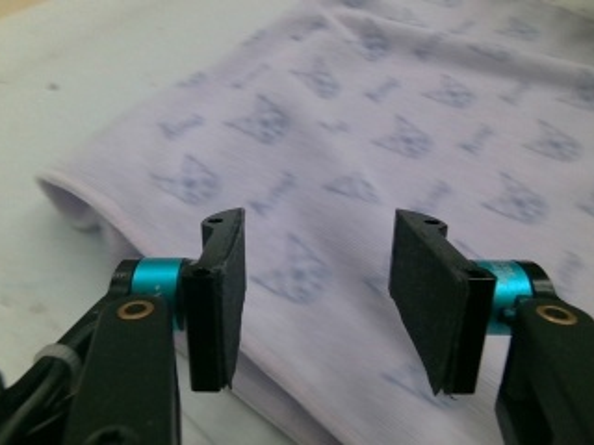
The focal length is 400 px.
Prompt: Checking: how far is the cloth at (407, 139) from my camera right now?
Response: 8.8 in

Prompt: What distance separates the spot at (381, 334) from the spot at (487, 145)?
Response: 5.2 in

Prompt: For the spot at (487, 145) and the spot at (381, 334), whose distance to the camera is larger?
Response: the spot at (487, 145)

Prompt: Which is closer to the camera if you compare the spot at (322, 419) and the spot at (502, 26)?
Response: the spot at (322, 419)

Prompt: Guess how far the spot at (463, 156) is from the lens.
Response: 8.6 in

